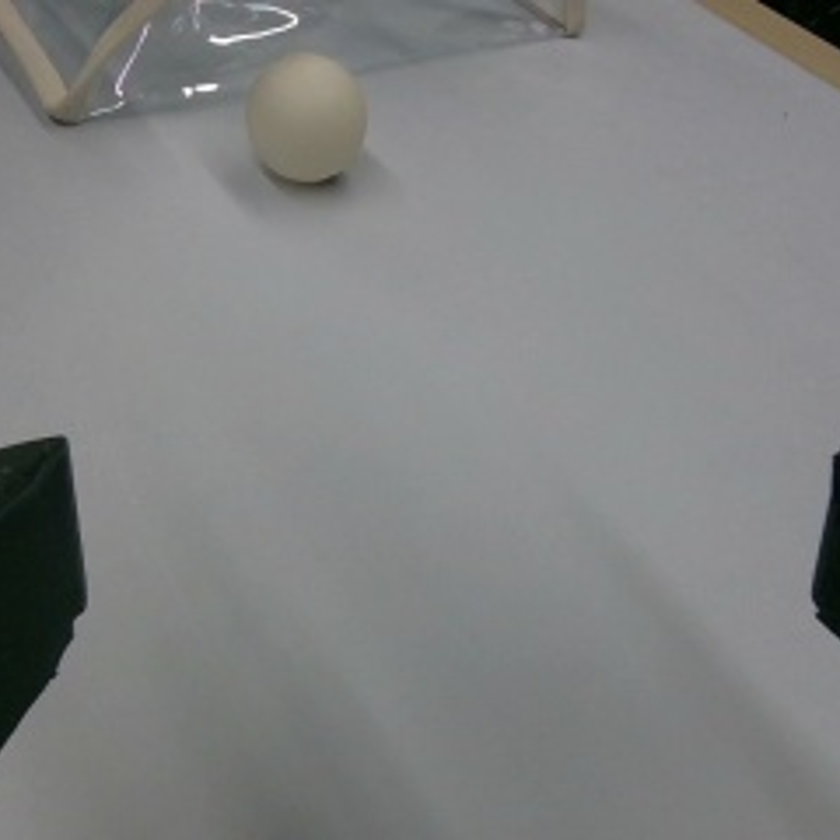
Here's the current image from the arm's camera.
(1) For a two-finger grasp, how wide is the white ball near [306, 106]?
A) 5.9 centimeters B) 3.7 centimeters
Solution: B) 3.7 centimeters
